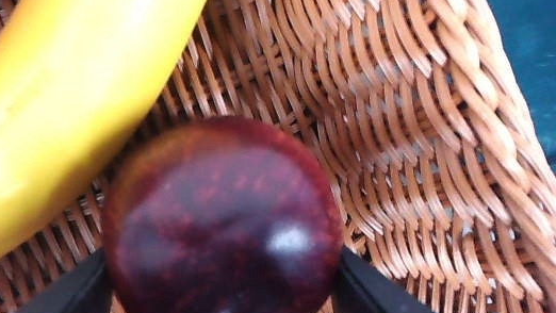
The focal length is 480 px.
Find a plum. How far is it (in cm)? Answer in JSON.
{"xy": [224, 240], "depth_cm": 9.6}
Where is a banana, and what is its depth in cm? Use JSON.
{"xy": [55, 78], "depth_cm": 11.2}
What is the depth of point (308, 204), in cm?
10.1
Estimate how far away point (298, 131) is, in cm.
16.3
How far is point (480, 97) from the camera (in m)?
0.111
